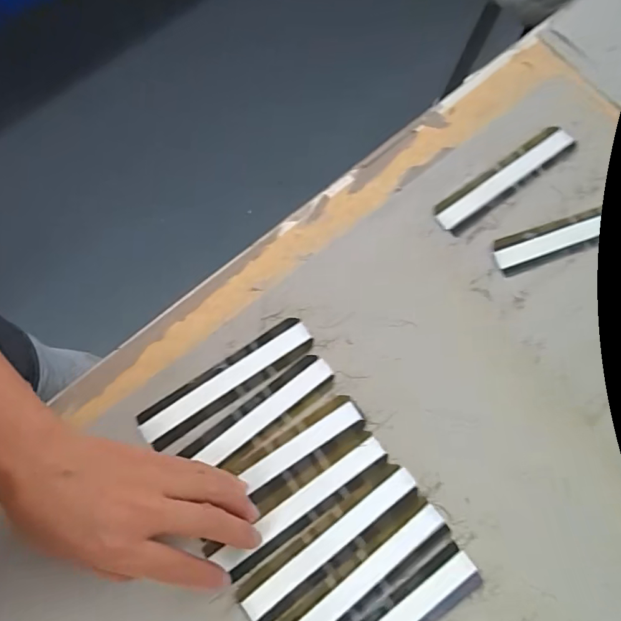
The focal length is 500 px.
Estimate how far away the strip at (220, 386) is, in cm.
37.4
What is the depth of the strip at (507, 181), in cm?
42.1
